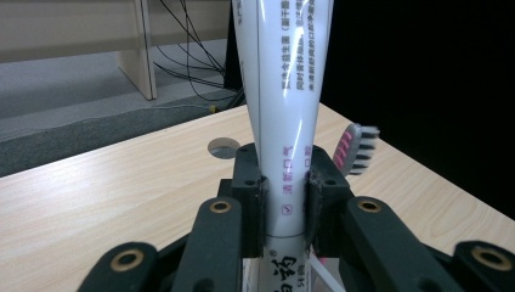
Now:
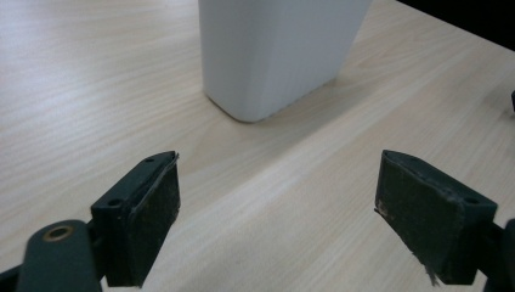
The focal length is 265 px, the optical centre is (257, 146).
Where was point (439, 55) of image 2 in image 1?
hidden
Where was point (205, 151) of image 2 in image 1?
out of view
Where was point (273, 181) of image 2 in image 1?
out of view
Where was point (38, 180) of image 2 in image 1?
out of view
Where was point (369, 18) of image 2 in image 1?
[376, 194]
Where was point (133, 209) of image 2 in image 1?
on the gripper
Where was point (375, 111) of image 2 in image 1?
out of view
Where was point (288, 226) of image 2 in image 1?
out of view
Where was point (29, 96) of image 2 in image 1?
out of view
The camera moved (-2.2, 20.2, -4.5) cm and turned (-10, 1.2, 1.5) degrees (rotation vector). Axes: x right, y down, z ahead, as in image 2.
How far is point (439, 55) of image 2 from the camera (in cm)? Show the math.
Match in image 1: hidden, so can't triangulate
Depth by eye ≈ 36.6 cm
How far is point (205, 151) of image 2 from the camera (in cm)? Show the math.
Match in image 1: out of view, so can't triangulate
Depth by eye ≈ 19.5 cm
